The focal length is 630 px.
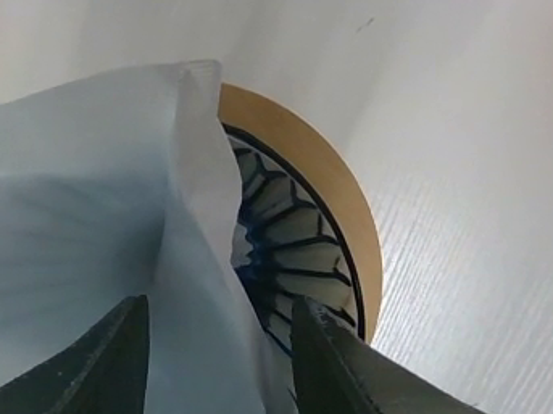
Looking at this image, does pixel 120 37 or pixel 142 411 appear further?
pixel 120 37

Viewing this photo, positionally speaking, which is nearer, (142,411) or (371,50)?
(142,411)

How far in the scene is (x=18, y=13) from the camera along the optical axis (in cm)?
32.3

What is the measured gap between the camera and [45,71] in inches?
12.82

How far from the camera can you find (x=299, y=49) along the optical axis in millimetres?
325

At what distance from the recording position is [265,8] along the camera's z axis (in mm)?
323

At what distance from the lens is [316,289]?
0.581 ft

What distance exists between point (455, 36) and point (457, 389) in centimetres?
18.2

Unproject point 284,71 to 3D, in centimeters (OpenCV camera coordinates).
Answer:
(0.3, -6.8, 32.6)

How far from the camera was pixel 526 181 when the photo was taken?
1.083 ft

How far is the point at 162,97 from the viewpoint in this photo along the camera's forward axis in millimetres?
116

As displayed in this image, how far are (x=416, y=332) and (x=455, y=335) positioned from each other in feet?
0.066

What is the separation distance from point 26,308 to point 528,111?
267mm

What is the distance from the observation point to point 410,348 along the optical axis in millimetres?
337

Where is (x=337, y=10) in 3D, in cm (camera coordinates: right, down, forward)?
(3.0, -9.8, 32.3)

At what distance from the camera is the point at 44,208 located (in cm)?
14.1

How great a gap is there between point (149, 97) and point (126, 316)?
4.3cm

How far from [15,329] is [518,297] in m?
0.265

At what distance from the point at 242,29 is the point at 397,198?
0.117 m

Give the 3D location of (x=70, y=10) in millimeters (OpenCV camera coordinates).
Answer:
(-107, -102, 323)

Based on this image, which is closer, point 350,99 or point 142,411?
point 142,411
